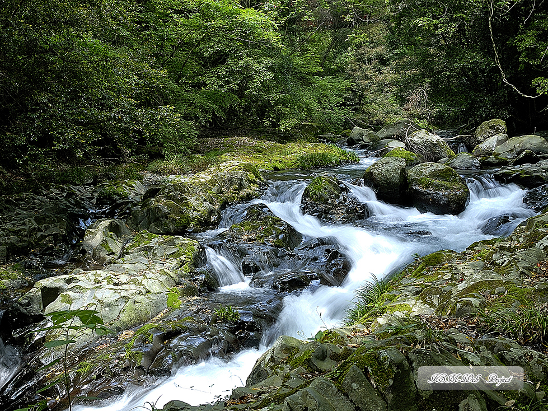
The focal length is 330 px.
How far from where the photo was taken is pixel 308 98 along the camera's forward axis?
58.2ft

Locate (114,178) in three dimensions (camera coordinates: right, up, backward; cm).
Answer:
(-469, 80, -954)

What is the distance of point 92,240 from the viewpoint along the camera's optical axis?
249 inches

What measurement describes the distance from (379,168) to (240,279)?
5.63 meters

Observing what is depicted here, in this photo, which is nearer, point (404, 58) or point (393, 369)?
point (393, 369)

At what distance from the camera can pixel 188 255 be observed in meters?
6.28

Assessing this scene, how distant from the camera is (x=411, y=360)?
217cm

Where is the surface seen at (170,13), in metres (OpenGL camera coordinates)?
(-3.96, 7.34, -12.46)

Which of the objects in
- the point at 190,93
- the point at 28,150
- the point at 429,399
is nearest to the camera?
the point at 429,399

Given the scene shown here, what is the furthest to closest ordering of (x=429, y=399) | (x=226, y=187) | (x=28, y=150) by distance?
1. (x=226, y=187)
2. (x=28, y=150)
3. (x=429, y=399)

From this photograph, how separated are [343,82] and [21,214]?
734 inches

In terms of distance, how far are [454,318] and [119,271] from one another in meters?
4.86

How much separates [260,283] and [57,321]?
4.53m

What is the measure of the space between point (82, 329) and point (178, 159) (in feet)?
26.0

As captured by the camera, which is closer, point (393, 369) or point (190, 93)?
point (393, 369)

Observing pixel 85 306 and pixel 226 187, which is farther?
pixel 226 187

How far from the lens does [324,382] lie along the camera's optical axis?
2089mm

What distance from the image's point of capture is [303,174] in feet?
39.5

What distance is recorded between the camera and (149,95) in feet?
33.0

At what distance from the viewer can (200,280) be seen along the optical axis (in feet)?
19.4

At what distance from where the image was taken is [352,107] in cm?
2401

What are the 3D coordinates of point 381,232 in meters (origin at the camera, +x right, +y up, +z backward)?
(2.57, -0.65, -7.95)

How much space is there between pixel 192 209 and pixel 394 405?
6.69 m
